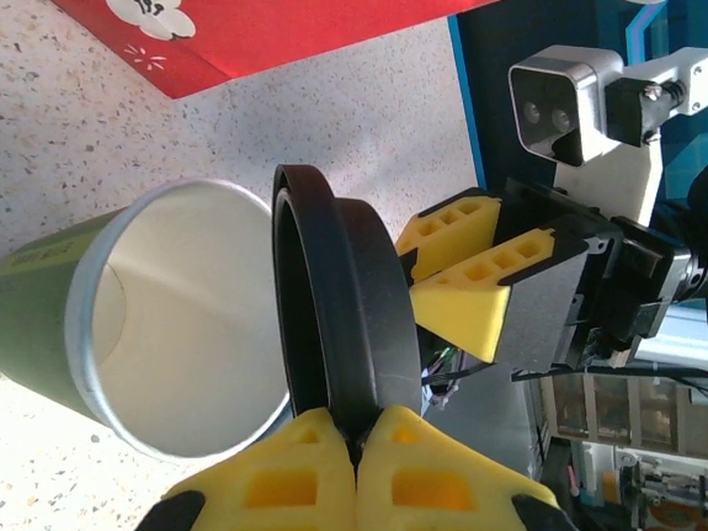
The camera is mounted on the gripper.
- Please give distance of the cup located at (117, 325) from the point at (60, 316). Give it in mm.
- 112 mm.
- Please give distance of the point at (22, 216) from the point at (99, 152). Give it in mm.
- 48 mm.
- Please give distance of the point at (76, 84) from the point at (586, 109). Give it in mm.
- 225 mm.
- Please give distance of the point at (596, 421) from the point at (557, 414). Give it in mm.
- 75 mm.
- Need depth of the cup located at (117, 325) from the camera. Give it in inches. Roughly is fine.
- 9 in.
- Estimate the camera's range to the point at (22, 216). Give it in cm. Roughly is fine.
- 20 cm.
